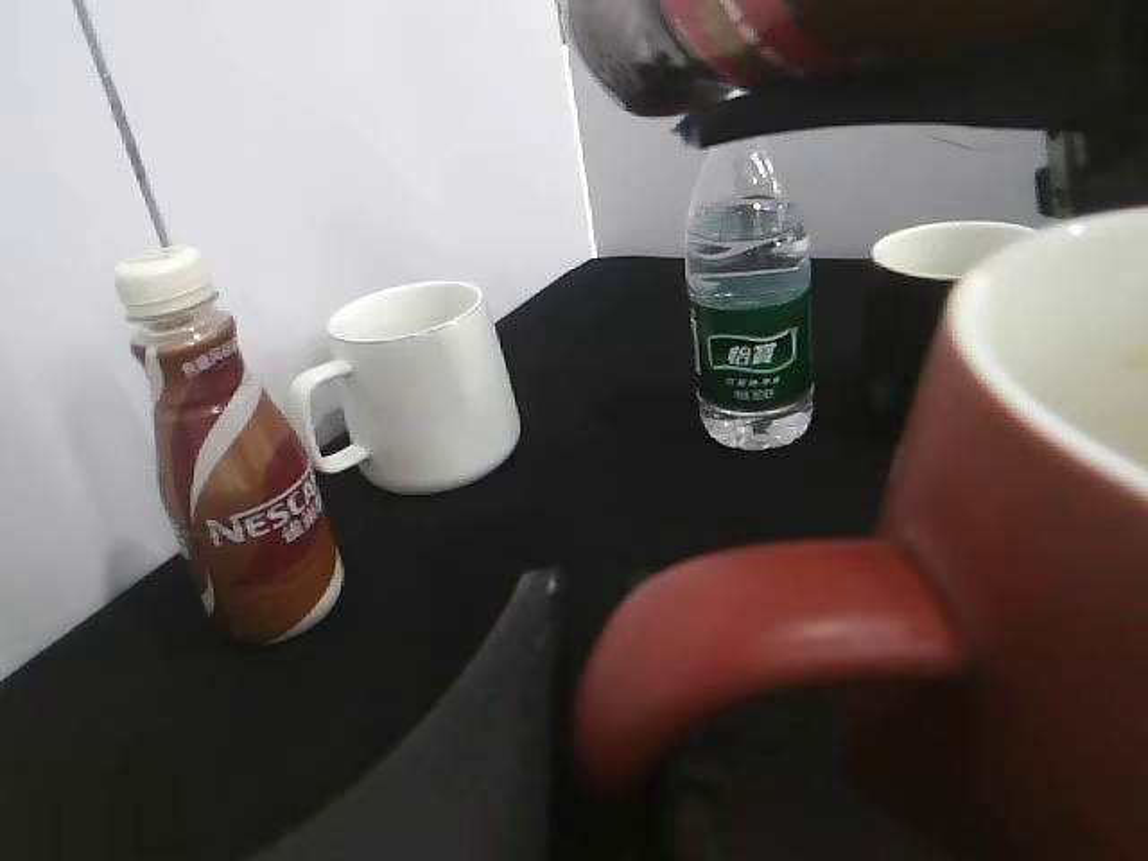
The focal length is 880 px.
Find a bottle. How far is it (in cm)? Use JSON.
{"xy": [237, 479], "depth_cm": 34.3}
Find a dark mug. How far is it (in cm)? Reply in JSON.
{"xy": [919, 260], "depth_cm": 45.3}
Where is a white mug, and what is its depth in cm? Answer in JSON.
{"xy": [420, 366], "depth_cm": 44.3}
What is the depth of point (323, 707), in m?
0.33
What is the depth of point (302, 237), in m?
0.51
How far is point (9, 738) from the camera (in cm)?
33.8
